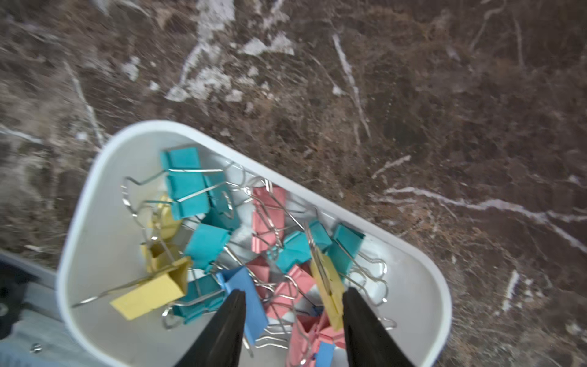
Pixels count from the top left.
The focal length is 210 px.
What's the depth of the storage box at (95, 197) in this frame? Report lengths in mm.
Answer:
130 millimeters
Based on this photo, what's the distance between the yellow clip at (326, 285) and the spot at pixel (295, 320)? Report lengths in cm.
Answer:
6.7 centimeters
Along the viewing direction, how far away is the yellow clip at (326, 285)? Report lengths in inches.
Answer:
6.0 inches
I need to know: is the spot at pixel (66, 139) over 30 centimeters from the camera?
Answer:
no
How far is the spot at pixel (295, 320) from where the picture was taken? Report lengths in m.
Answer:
0.193 meters
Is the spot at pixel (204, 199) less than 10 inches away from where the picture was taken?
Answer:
yes
